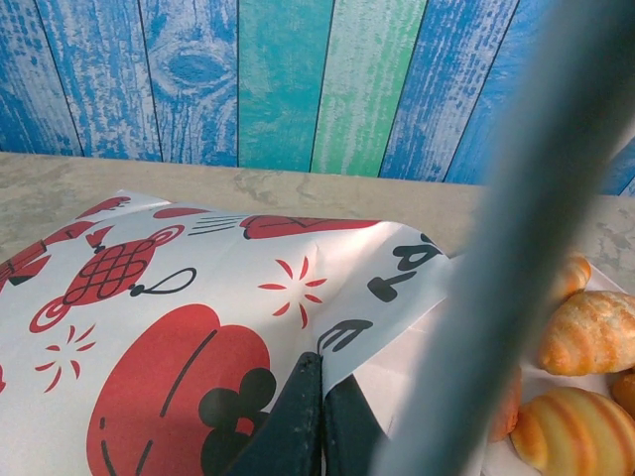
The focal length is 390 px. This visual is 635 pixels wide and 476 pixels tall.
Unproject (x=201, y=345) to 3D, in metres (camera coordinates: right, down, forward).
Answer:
(-0.039, 0.036, 0.129)

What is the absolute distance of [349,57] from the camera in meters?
0.424

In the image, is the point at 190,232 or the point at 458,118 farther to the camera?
the point at 458,118

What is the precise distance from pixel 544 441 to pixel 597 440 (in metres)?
0.032

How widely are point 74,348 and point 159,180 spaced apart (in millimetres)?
346

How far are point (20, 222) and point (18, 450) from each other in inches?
13.45

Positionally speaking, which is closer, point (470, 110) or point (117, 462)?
point (117, 462)

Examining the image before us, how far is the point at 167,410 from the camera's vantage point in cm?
11.6

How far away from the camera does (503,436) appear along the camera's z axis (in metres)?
0.281

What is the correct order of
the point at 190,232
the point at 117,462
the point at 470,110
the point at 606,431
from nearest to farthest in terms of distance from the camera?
the point at 117,462 → the point at 190,232 → the point at 606,431 → the point at 470,110

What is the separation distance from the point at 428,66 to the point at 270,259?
38.1 centimetres

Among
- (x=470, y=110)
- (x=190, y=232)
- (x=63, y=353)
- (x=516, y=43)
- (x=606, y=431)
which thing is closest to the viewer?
(x=63, y=353)

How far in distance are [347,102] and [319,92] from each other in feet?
0.116

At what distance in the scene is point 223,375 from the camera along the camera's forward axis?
0.399 feet

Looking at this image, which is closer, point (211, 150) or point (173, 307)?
point (173, 307)

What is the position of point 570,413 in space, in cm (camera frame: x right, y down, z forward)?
(17.7, 12.3, 27.0)

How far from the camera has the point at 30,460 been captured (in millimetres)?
114

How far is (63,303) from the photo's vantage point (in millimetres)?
153

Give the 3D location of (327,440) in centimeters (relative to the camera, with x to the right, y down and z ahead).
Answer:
(0.1, 3.5, 6.7)

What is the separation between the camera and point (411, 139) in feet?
1.634

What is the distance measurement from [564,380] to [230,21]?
46.1 cm

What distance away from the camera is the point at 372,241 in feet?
0.445

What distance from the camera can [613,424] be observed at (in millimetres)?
258
